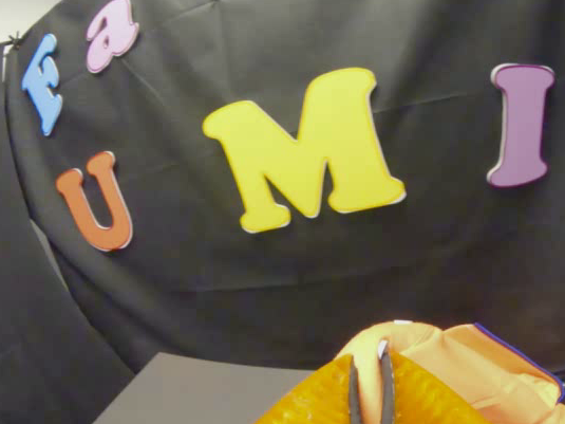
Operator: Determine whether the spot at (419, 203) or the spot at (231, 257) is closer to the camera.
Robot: the spot at (419, 203)
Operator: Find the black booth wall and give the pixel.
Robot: (428, 258)
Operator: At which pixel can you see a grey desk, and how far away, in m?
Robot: (175, 411), 0.41 m
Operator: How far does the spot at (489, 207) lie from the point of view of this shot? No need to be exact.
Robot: 0.59 m
